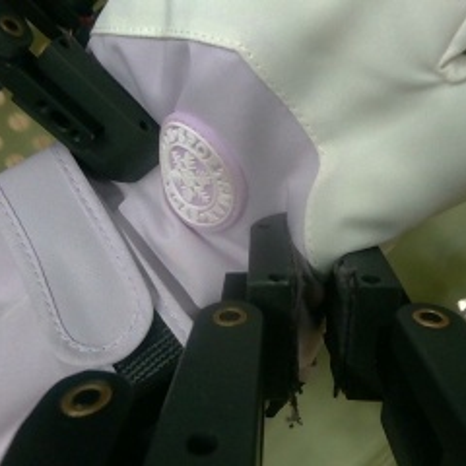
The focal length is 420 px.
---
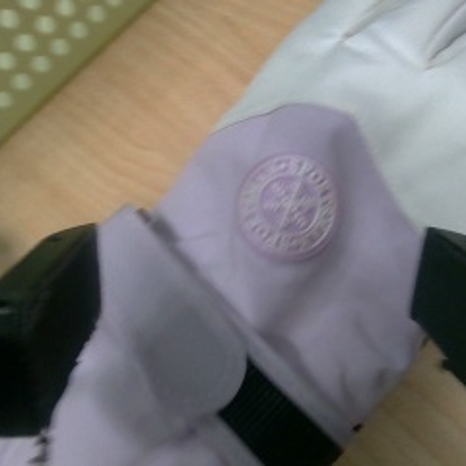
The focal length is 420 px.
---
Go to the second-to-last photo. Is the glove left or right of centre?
right
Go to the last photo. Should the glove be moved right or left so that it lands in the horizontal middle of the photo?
left
